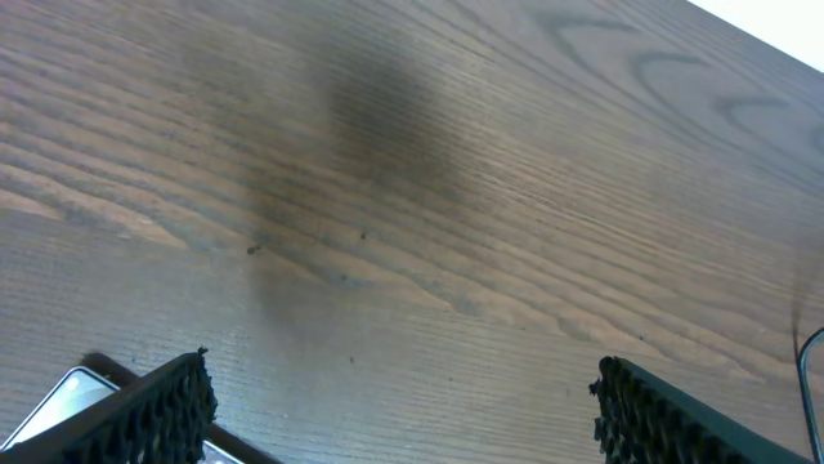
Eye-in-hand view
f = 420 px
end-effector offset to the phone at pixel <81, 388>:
left: 15.6 centimeters, then down: 7.9 centimeters, then forward: 7.1 centimeters
